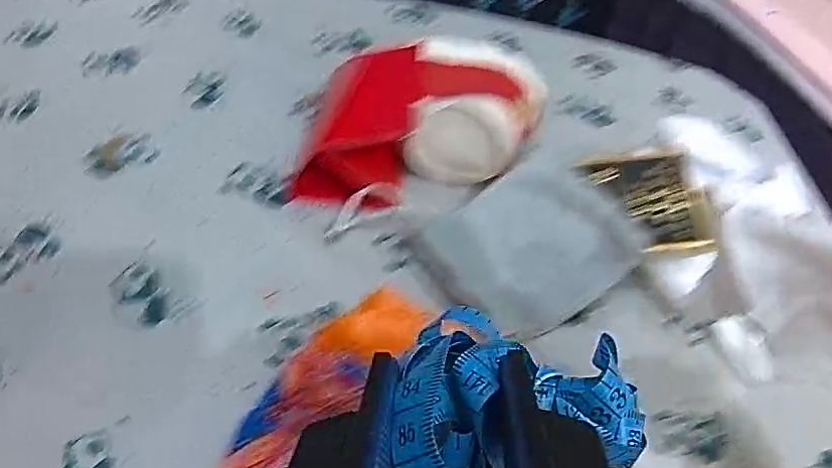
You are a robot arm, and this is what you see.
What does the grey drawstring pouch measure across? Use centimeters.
8.5
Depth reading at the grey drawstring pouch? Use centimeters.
28.2
